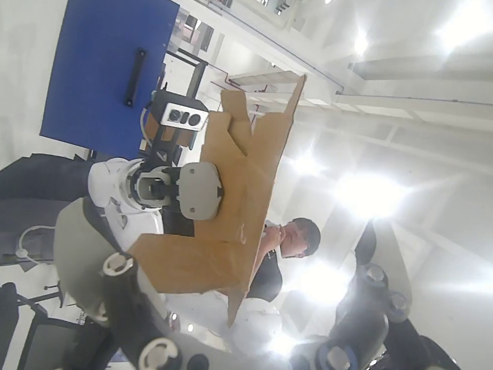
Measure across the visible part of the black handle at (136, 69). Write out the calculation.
True size: about 13.8 cm
Endpoints: (127, 105), (142, 48)
Size in the image = sqrt((142 - 127)^2 + (105 - 48)^2) = 59 px
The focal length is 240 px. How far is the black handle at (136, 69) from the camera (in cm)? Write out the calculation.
Distance from the camera = focal length * true size / size in the image = 240 * 13.8 / 59 = 56.1 cm
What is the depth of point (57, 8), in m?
0.374
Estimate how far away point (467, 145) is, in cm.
447.9
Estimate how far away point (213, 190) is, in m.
0.230
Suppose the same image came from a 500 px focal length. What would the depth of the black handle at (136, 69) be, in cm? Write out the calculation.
Distance from the camera = focal length * true size / size in the image = 500 * 13.8 / 59 = 116.9 cm
